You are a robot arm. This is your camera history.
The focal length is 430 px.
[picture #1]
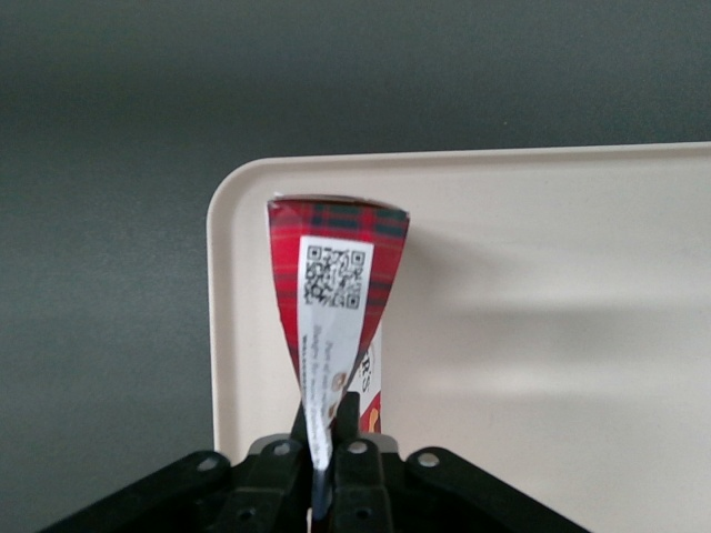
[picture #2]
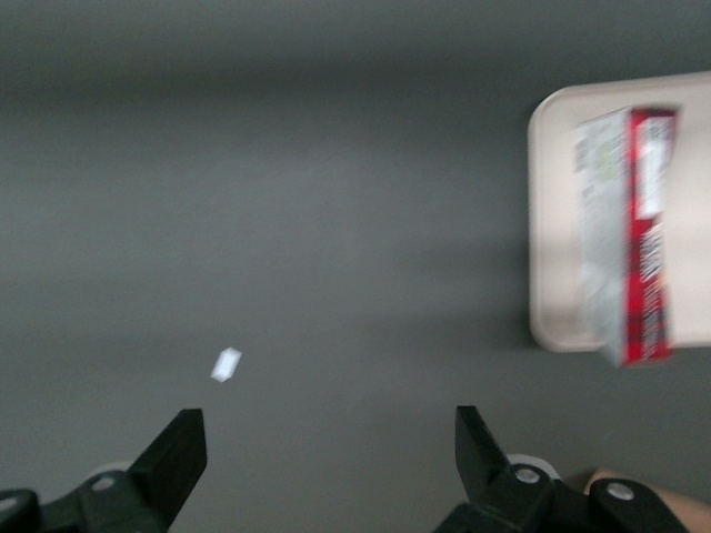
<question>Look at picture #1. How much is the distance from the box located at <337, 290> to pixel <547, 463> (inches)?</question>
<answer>I get 7.3 inches.</answer>
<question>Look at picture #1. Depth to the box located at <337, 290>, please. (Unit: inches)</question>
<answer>It's roughly 4.5 inches from the lens.</answer>
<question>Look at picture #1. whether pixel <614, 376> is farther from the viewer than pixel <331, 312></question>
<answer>Yes</answer>
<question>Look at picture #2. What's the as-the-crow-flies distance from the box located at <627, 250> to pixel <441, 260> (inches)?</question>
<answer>~6.8 inches</answer>
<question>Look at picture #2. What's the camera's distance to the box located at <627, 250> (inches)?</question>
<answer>The camera is 14.3 inches from the box located at <627, 250>.</answer>
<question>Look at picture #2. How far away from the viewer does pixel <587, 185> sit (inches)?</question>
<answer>The camera is 16.7 inches from pixel <587, 185>.</answer>
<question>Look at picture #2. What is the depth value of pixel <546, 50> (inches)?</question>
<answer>Roughly 16.4 inches from the viewpoint.</answer>
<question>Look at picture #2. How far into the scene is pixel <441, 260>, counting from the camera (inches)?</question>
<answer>Somewhere near 18.4 inches.</answer>
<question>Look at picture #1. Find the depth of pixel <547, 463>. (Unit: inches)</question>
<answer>Looks like 9.1 inches.</answer>
